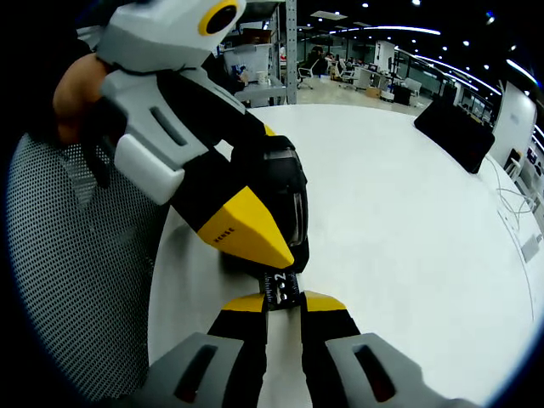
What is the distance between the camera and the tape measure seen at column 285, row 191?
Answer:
10 cm
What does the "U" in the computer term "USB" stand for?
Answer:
Universal
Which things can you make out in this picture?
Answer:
There are grey, black and yellow grippers, a dark object held between them, a white table, a mesh chair, metal shelving and office furniture in the background.
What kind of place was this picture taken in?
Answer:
An open-plan office or workshop
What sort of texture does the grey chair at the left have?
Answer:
It has a woven mesh texture full of tiny holes.
